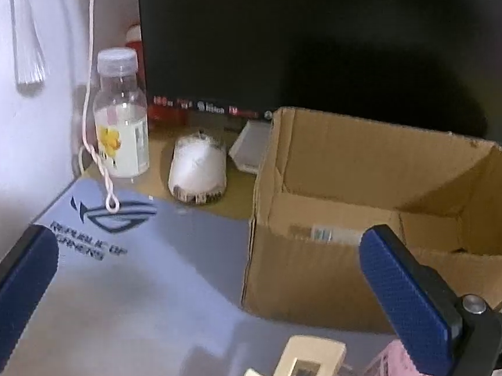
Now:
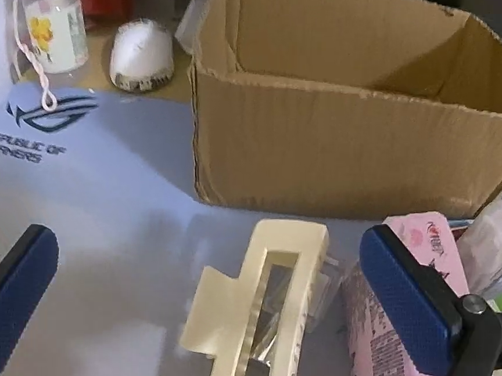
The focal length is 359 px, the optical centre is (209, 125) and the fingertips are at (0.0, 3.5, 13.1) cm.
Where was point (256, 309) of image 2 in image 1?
out of view
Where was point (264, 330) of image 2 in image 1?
out of view
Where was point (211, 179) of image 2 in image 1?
[256, 298]
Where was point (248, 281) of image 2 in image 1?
out of view
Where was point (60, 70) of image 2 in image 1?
[123, 175]
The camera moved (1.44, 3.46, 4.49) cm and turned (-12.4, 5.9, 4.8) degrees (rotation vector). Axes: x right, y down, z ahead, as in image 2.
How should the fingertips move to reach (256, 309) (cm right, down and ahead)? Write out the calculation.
In image 1: out of view, so can't triangulate
Depth by eye ≈ 14.6 cm
Right of the camera ≈ 2.1 cm
Down from the camera ≈ 8.3 cm
From the fingertips = (right, down, depth) - fingertips = (2.1, 8.3, 14.6) - (0.0, 3.5, 13.1) = (2.1, 4.8, 1.5) cm
Between the fingers? no
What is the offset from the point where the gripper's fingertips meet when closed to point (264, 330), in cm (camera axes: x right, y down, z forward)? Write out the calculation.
In image 1: out of view, so can't triangulate
Depth by eye ≈ 15.4 cm
Right of the camera ≈ 2.7 cm
Down from the camera ≈ 10.1 cm
From the fingertips = (right, down, depth) - fingertips = (2.7, 10.1, 15.4) - (0.0, 3.5, 13.1) = (2.7, 6.6, 2.3) cm
Between the fingers? no
